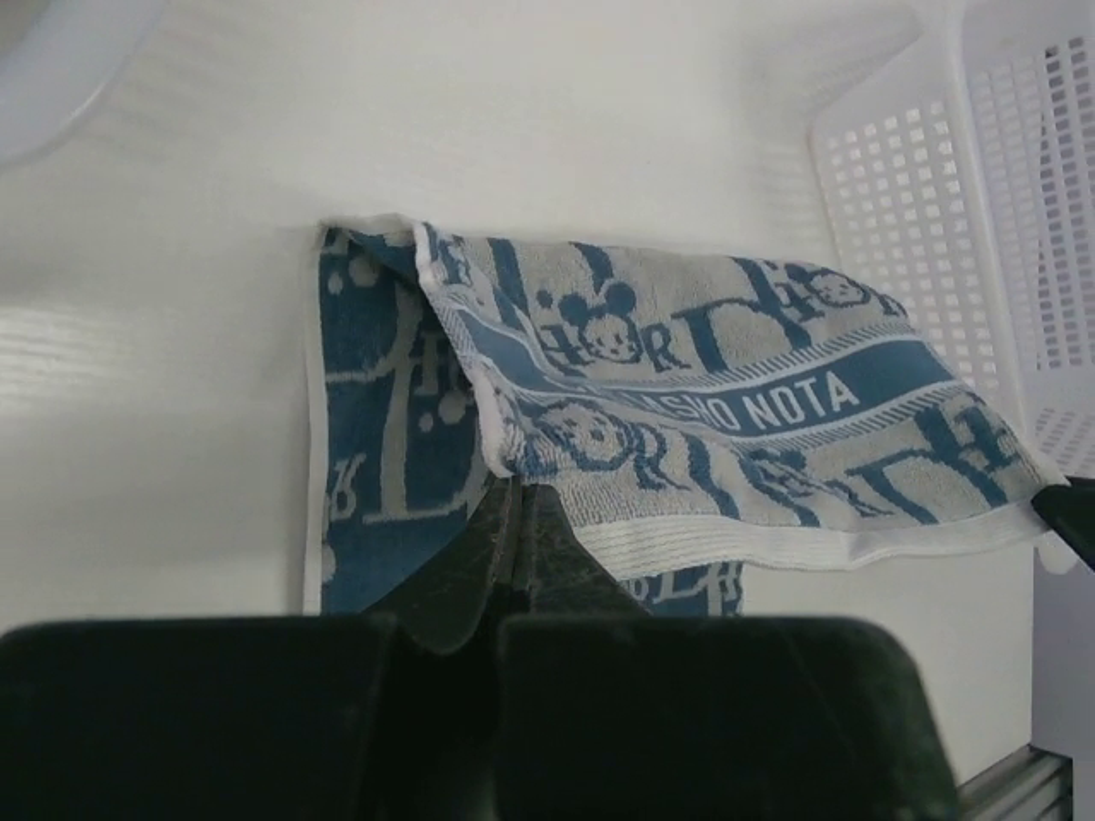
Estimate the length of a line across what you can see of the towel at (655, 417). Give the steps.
True span ≈ 25.6 cm
Edges: (325, 413), (1005, 422)
Span in pixels = sqrt((1005 - 325)^2 + (422 - 413)^2) = 680 px
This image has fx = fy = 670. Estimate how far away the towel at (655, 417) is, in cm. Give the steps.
Depth = focal length * true span / span in pixels = 670 * 25.6 / 680 = 25.2 cm
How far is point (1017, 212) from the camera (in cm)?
52.6
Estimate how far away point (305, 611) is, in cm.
23.9
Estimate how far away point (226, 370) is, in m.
0.225
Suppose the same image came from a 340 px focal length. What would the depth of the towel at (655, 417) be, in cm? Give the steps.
Depth = focal length * true span / span in pixels = 340 * 25.6 / 680 = 12.8 cm
